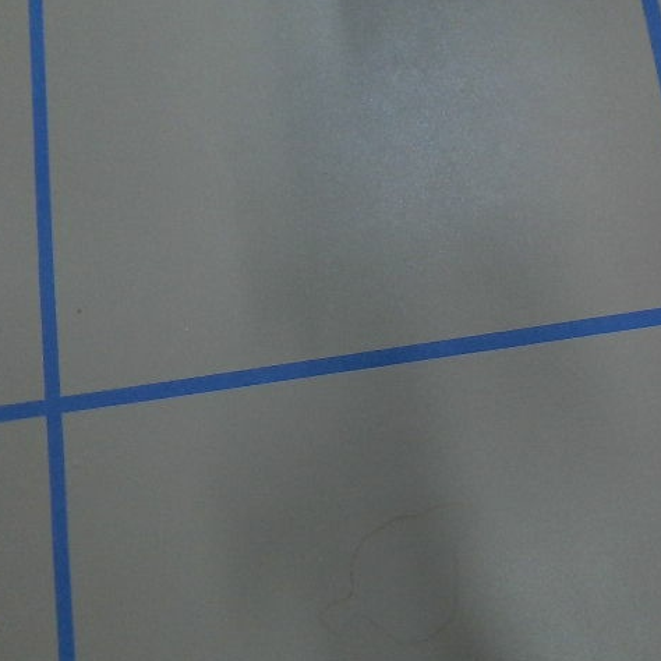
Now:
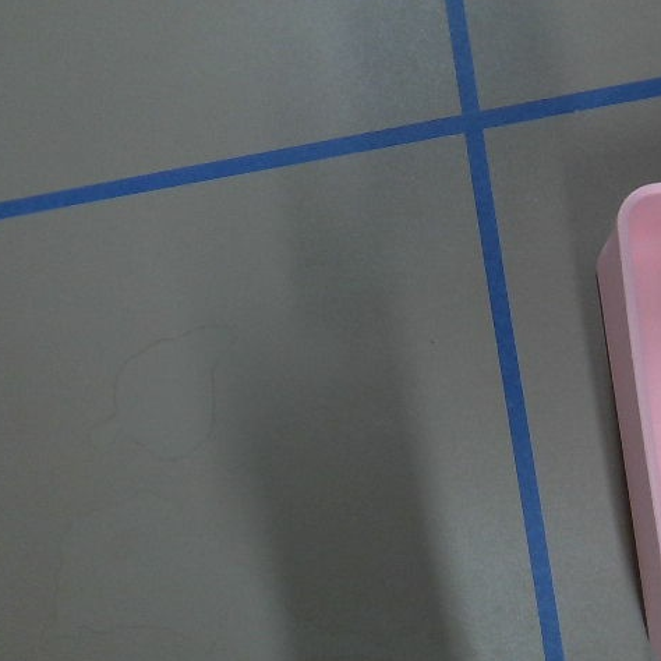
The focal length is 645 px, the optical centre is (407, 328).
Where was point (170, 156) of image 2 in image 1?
[408, 332]
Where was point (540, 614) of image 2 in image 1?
out of view
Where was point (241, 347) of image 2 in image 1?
[482, 528]
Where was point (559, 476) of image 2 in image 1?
out of view
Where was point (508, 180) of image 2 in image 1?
out of view
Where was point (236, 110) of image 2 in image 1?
[475, 290]
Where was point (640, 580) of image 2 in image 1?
out of view
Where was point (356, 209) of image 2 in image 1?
[599, 390]
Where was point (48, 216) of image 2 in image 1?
[280, 387]
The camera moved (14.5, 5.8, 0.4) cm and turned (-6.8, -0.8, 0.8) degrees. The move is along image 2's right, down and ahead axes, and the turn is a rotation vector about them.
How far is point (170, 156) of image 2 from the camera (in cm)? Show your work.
Same point in image 1: (408, 332)
Lens distortion: small
Without the rotation = (408, 332) rotated by (6.8, 0.8, -0.8) degrees = (417, 255)
Shift in x = 417 - 170 = 247 px
Pixels from centre = 417 - 407 = 10 px
Depth = (focal length * move right - pixels from centre * move ahead) / shift = (645 * 14.5 - 10 * 0.4) / 247 = (9352.5 - 4) / 247 = 9348.5 / 247 = 37.8 cm
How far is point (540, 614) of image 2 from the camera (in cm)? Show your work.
Same point in image 1: out of view, so can't triangulate
Estimated depth ~ 35.1 cm
